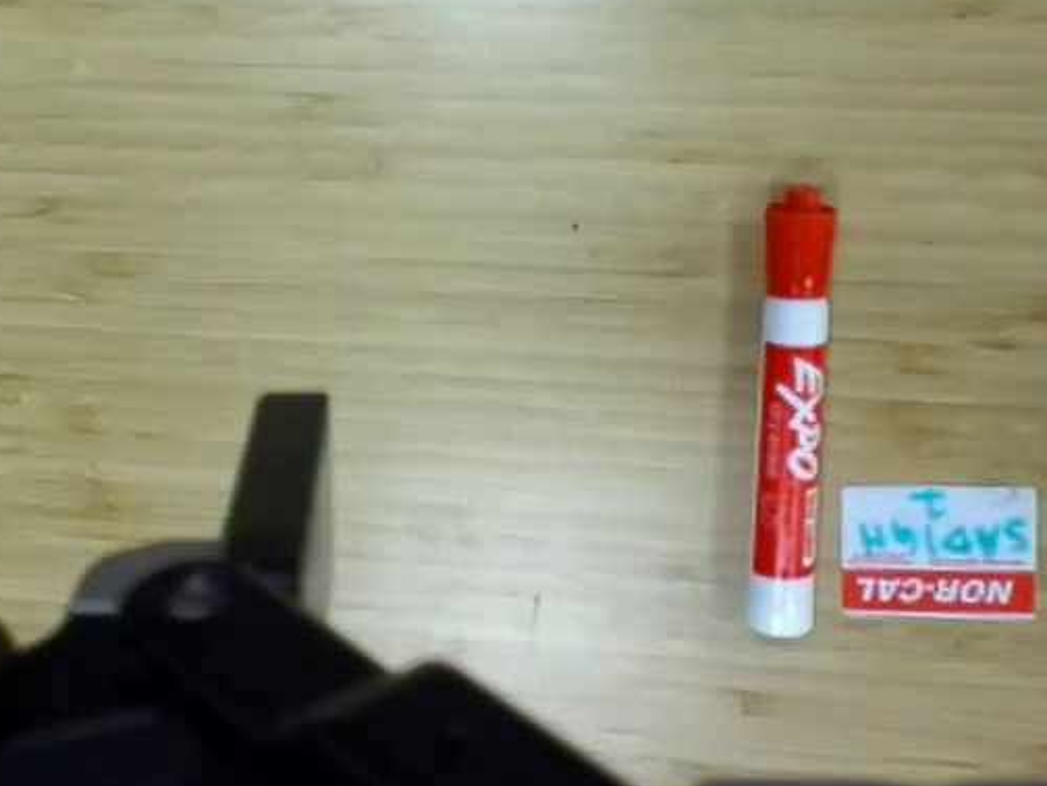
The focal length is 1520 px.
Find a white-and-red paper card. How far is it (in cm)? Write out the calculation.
Pixel: (942, 541)
Opposite edges: (842, 553), (1037, 553)
Size in the image = 1037 - 842 = 195 px
Real size ≈ 5.2 cm
Distance = focal length · real size / size in the image = 1520 · 5.2 / 195 = 40.5 cm
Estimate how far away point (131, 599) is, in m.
0.115
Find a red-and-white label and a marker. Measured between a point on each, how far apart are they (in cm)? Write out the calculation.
Red-and-white label: at (794, 364), depth ≈ 39.2 cm
Marker: at (794, 219), depth ≈ 38.7 cm
Difference in the image plane ≈ 3.7 cm
Depth difference = 39.2 - 38.7 = 0.5 cm
Straight-line distance = √(difference in the image plane² + depth difference²) = √(3.7² + 0.5²) = 3.7 cm
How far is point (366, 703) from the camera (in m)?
0.096
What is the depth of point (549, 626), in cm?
44.1
